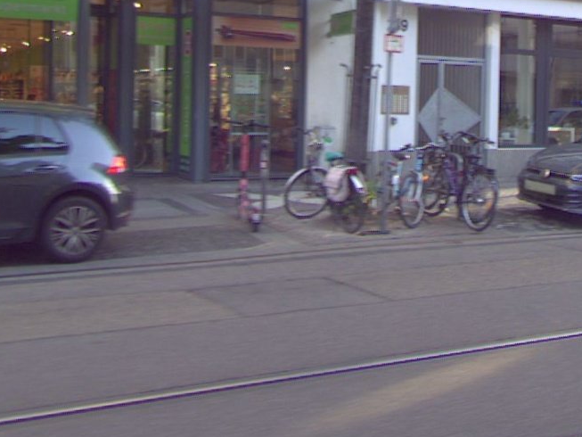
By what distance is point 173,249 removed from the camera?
29.6ft

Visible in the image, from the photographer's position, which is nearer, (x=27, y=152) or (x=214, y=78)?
(x=27, y=152)

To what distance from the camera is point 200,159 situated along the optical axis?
1407 cm

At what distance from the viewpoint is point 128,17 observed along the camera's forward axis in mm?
14115

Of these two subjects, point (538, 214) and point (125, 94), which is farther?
point (125, 94)

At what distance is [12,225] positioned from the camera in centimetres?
830

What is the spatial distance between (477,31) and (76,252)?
10.3 m

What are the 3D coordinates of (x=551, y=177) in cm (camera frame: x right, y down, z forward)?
(344, -51, 1137)

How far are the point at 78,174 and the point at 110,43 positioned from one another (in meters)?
6.62

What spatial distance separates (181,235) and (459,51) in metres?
9.27

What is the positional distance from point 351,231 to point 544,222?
8.80ft

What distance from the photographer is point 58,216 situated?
8.54 meters

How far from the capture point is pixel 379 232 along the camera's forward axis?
32.6 ft

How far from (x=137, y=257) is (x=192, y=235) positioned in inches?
41.6

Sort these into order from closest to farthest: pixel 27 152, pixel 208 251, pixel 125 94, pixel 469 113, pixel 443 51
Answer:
pixel 27 152
pixel 208 251
pixel 125 94
pixel 469 113
pixel 443 51

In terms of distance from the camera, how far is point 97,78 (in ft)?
49.1

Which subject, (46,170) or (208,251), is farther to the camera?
(208,251)

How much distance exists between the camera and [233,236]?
9.83 metres

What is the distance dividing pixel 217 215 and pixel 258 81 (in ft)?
15.2

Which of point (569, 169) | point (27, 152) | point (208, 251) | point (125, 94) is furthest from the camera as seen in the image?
point (125, 94)

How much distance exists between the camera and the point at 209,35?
13.9 metres

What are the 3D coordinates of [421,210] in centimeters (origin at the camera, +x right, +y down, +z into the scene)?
(168, -10, 1131)

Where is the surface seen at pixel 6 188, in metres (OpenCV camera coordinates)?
(-2.55, -0.28, 8.20)
